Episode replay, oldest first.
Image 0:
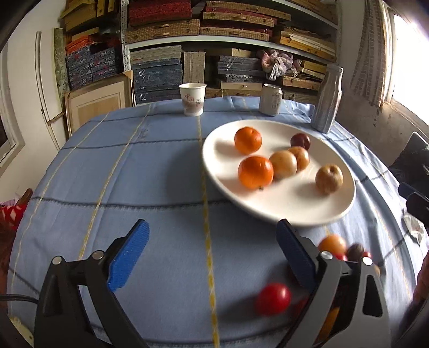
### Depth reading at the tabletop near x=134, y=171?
The depth is 24.9 cm.

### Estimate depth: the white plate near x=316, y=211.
18.4 cm, roughly.

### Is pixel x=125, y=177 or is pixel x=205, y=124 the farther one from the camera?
Pixel x=205, y=124 is more distant.

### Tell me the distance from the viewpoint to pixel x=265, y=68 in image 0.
Maybe 101.8 cm.

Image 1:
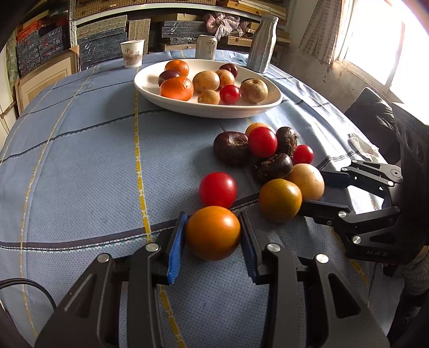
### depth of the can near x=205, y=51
It's about 39.5 cm away.

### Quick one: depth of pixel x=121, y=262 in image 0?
Estimated at 6.8 cm.

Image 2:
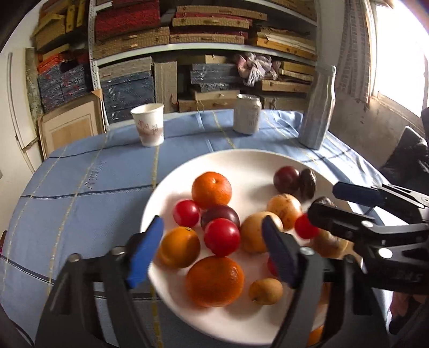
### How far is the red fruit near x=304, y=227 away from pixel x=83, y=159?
Approximately 43.5 cm.

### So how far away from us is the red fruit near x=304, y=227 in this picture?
13.4 cm or so.

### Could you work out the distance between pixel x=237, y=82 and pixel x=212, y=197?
The distance is about 119.1 cm.

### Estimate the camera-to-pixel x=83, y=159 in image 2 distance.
Pixel x=83, y=159 in image 2 sits about 30.2 cm away.

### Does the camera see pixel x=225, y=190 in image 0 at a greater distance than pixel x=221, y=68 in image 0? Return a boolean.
false

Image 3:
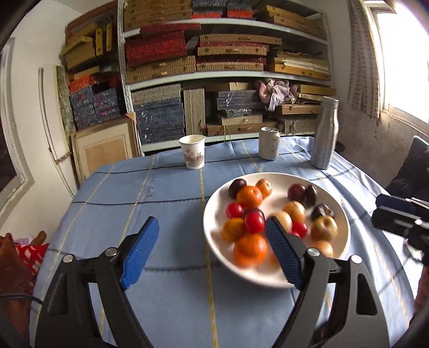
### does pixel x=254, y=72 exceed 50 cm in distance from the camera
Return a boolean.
true

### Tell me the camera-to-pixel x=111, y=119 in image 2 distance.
Approximately 101.1 cm.

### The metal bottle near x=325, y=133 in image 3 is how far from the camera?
Depth: 36.4 cm.

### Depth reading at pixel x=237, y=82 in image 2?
The depth is 109.0 cm.

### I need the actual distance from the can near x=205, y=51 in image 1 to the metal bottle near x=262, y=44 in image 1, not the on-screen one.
I get 17.3 cm.

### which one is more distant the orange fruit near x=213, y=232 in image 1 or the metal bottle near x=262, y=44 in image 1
The metal bottle lies farther out.

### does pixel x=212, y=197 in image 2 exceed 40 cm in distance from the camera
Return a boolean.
false

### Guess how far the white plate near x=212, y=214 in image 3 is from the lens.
It's about 26.9 cm away.

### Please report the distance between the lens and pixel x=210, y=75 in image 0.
Approximately 118.8 cm.

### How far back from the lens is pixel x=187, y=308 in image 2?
It's about 9.3 cm away.

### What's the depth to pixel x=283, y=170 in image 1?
The camera is 13.5 cm from pixel x=283, y=170 in image 1.

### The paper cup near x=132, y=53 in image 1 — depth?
Looks like 31.6 cm.

